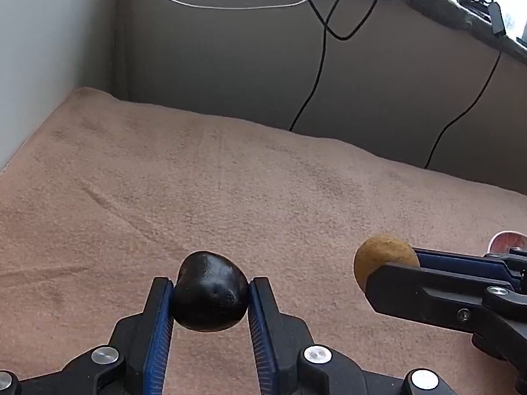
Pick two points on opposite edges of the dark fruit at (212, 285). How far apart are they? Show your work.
Real size ≈ 2.6 cm
Opposite edges: (203, 332), (219, 255)
Size in the image = √((219 - 203)² + (332 - 255)²) = 79 px
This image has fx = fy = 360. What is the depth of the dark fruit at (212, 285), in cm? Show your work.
Depth = focal length × real size / size in the image = 360 × 2.6 / 79 = 11.8 cm
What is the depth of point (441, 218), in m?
0.295
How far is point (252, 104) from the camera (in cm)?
47.8
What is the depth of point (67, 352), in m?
0.157
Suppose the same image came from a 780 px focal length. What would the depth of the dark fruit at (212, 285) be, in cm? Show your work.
Depth = focal length × real size / size in the image = 780 × 2.6 / 79 = 25.7 cm
